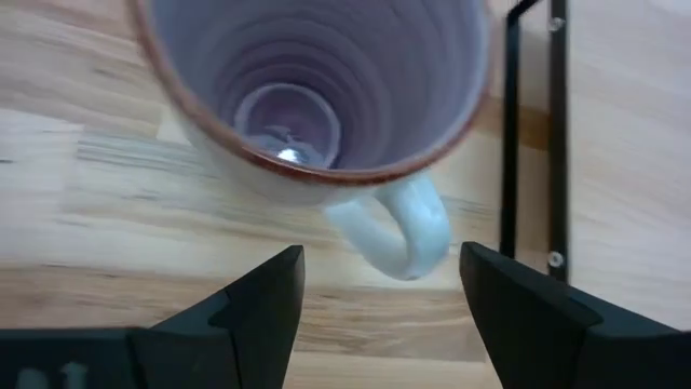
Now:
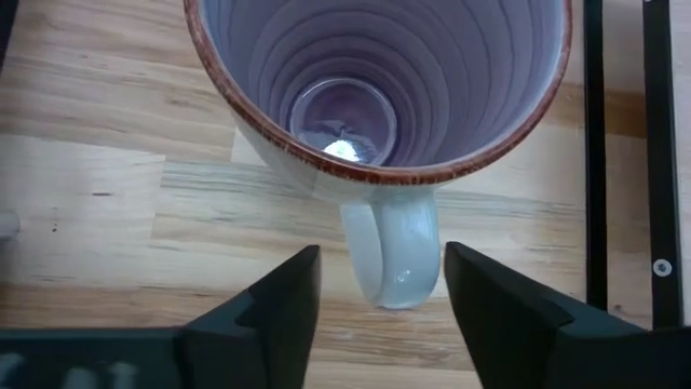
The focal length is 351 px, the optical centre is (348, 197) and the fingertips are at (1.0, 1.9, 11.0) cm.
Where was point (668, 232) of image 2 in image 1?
[560, 228]
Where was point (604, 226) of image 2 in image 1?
[513, 224]
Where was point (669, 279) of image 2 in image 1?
[561, 269]
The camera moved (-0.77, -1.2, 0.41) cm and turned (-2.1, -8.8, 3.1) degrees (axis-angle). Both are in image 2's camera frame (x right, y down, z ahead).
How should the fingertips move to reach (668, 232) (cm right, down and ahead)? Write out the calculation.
Match in image 1: (560, 228)
Lens distortion: small
With the camera's turn undone = (560, 228) rotated by (2.1, 8.8, -3.1) degrees = (642, 204)
Parallax in y = 204 - 232 = -28 px
Pixels from centre = 204 - 197 = 7 px
Depth = (focal length × move down - pixels from centre × move ahead) / parallax = (351 × (-1.2) - 7 × 0.41) / (-28) = (-421.2 - 2.87) / (-28) = -424.07 / (-28) = 15.1 cm
Right of the camera ≈ 14.0 cm
Down from the camera ≈ 1.5 cm
Offset = (right, down, depth) - fingertips = (14.0, 1.5, 15.1) - (1.0, 1.9, 11.0) = (13.0, -0.4, 4.1) cm
Would closing now pinch that exact spot? no
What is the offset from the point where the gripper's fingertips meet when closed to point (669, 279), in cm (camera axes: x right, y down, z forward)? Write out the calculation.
Match in image 1: (561, 269)
Lens distortion: small
With the camera's turn undone = (561, 269) rotated by (2.1, 8.8, -3.1) degrees = (645, 249)
Parallax in y = 249 - 279 = -30 px
Pixels from centre = 249 - 197 = 52 px
Depth = (focal length × move down - pixels from centre × move ahead) / parallax = (351 × (-1.2) - 52 × 0.41) / (-30) = (-421.2 - 21.32) / (-30) = -442.52 / (-30) = 14.8 cm
Right of the camera ≈ 13.7 cm
Down from the camera ≈ 3.5 cm
Offset = (right, down, depth) - fingertips = (13.7, 3.5, 14.8) - (1.0, 1.9, 11.0) = (12.7, 1.6, 3.8) cm
Would closing now pinch that exact spot? no
